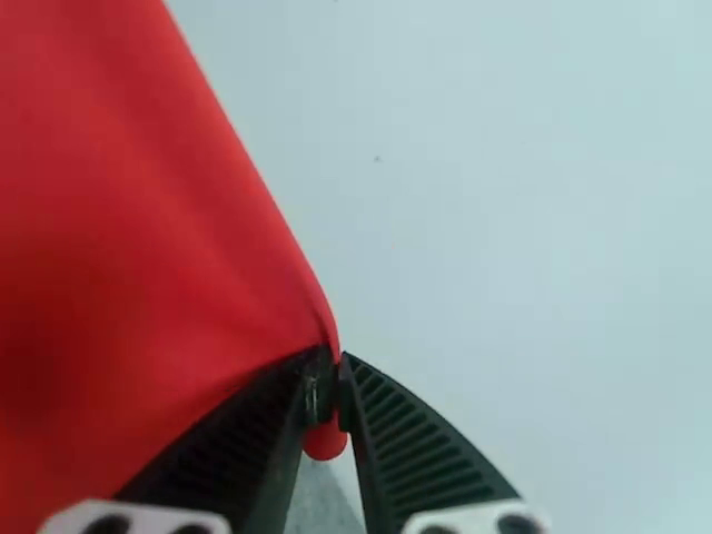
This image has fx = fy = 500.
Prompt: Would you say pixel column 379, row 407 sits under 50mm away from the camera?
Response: Nope.

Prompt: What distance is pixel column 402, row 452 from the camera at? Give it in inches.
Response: Estimated at 3.7in.

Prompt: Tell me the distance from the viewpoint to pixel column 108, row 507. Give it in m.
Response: Roughly 0.071m.

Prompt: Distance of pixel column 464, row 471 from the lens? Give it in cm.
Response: Approximately 8.8cm.

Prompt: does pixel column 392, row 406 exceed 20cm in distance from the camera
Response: Nope.

